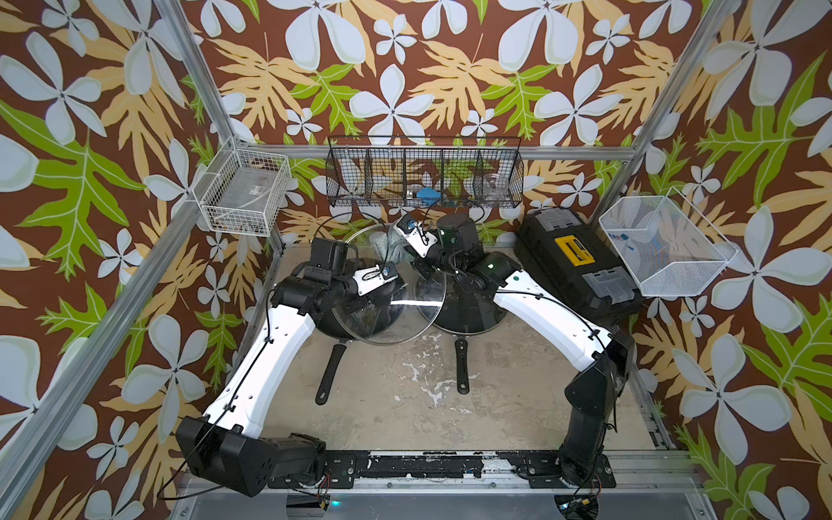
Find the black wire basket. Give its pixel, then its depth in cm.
(466, 172), 98.9 cm
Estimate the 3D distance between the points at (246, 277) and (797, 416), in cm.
132.9
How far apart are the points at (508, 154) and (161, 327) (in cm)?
97.8
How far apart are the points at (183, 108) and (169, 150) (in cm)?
12.7
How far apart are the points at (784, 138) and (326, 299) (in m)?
0.859
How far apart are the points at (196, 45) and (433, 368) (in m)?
1.013
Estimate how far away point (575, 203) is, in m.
1.126
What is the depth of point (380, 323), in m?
0.939
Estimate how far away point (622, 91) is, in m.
0.836
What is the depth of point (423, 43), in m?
0.748
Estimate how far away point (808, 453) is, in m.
0.530
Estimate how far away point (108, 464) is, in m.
0.555
